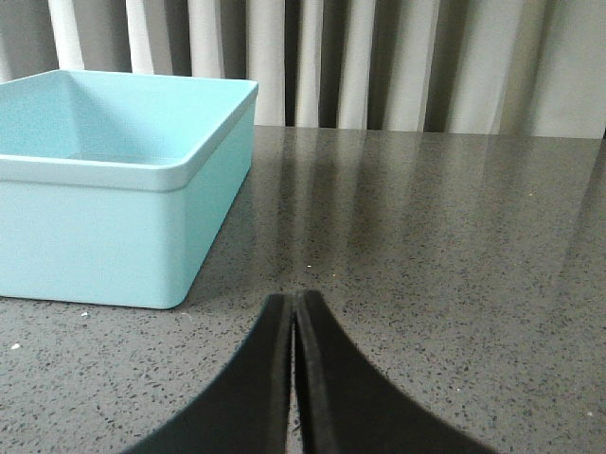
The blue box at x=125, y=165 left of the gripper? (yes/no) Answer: yes
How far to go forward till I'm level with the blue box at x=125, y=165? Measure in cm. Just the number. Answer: 15.6
